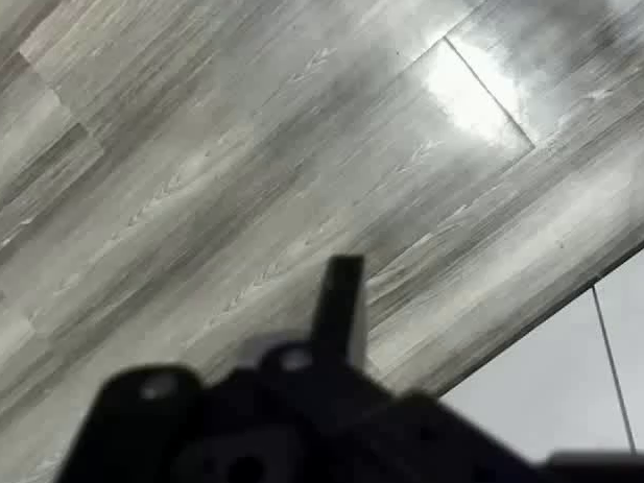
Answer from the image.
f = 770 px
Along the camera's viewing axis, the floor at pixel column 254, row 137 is 121 cm out.
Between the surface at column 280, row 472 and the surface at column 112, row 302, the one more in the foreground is the surface at column 280, row 472.
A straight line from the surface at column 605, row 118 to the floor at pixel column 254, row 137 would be 54 cm long.
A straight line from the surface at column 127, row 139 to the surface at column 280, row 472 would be 119 cm long.
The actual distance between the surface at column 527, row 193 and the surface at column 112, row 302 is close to 70 cm.
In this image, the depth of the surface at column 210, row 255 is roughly 127 cm.
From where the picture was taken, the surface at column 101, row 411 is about 11 cm away.
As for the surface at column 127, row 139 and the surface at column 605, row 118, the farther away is the surface at column 127, row 139.
